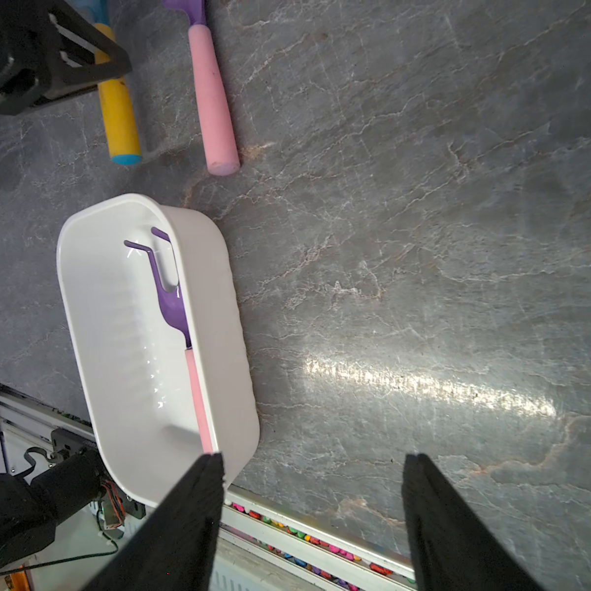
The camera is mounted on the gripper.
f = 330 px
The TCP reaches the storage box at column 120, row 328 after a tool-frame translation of 0.193 meters left, 0.096 meters down and 0.218 meters forward.
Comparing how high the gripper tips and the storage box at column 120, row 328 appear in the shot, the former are lower.
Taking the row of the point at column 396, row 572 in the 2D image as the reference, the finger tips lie above it.
